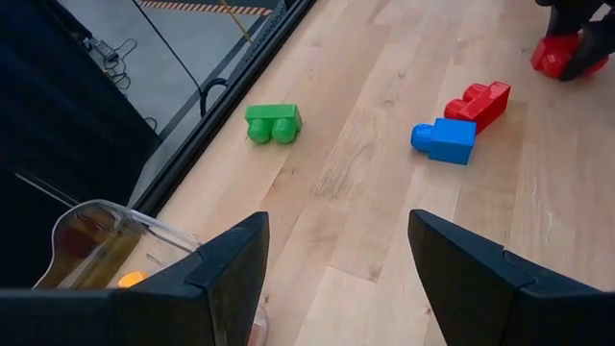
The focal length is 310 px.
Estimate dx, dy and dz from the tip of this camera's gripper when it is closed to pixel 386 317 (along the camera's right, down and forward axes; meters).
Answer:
(0.053, 0.097, 0.146)

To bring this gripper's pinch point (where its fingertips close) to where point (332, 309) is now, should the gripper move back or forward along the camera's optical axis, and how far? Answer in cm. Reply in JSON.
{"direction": "forward", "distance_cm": 15.8}

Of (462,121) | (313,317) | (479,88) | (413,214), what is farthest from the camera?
(479,88)

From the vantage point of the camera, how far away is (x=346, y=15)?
0.52 meters

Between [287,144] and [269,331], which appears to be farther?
[287,144]

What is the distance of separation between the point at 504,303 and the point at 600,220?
293 mm

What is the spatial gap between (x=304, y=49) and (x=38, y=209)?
3.906ft

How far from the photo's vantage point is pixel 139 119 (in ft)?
5.19

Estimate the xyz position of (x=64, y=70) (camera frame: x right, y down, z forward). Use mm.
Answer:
(-966, -416, 1213)

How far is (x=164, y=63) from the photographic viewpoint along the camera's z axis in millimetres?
2268

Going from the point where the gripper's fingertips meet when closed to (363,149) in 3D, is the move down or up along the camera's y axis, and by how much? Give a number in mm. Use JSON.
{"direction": "up", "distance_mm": 50}

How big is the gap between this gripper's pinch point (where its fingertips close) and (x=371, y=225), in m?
0.20

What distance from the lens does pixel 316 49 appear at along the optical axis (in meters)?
0.48

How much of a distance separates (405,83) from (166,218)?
33.8cm

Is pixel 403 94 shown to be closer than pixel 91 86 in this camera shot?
Yes

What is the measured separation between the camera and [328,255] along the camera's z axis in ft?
0.97

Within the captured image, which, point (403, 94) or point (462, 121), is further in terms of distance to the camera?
point (403, 94)

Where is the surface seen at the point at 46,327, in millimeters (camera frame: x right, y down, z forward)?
(-31, 18, 37)

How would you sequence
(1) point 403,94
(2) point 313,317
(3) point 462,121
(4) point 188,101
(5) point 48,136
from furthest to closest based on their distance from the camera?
(4) point 188,101
(5) point 48,136
(1) point 403,94
(3) point 462,121
(2) point 313,317

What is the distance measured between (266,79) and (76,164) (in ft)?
3.87

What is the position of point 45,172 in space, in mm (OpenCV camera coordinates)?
(-964, -14, 1123)

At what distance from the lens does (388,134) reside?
36.2 cm

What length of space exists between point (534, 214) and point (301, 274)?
21.8 cm

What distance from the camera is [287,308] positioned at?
275 millimetres

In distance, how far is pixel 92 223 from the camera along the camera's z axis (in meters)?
0.28

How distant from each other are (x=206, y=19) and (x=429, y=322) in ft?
9.29

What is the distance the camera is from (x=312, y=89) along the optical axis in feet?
1.42
